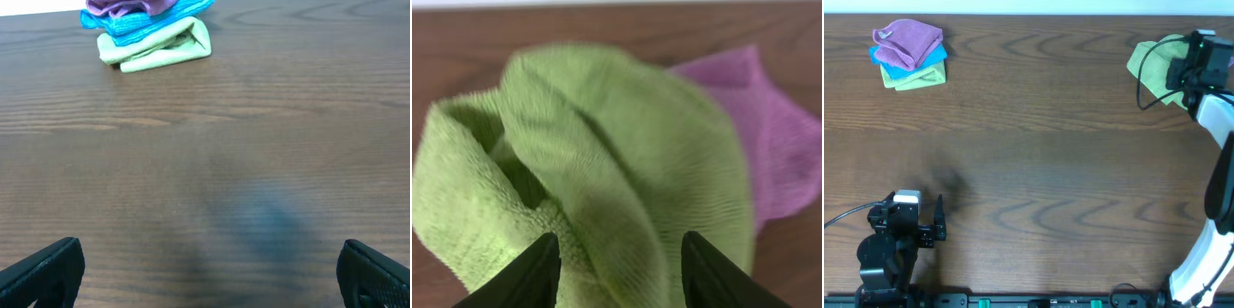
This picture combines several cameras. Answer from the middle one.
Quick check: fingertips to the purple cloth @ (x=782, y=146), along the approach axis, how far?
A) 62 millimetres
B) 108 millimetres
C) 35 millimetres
B)
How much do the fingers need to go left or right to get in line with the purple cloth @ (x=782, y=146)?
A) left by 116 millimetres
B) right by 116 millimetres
B)
